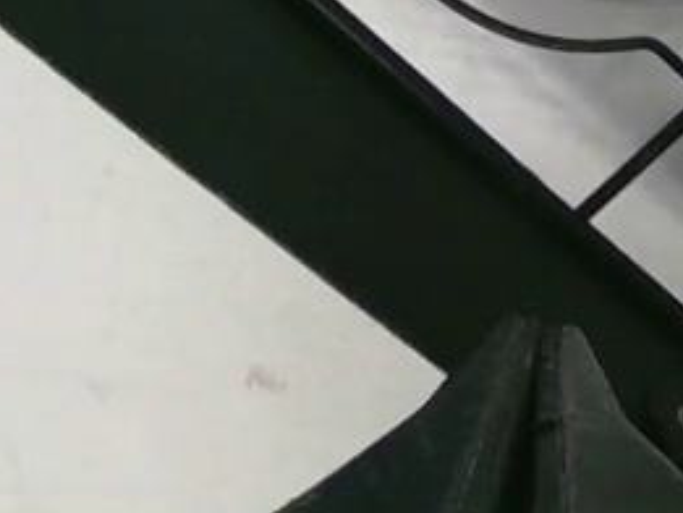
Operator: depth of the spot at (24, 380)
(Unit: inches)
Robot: Depth: 11.3 in.
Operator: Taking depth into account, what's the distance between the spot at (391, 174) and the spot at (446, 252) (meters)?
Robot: Estimated: 0.016 m.
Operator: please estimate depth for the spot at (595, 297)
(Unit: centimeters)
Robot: Estimated at 19.8 cm.
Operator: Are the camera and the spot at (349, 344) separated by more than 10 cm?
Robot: yep
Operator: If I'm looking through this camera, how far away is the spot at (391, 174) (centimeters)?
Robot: It's 18.5 cm away.
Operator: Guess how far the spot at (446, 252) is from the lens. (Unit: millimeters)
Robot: Depth: 182 mm.
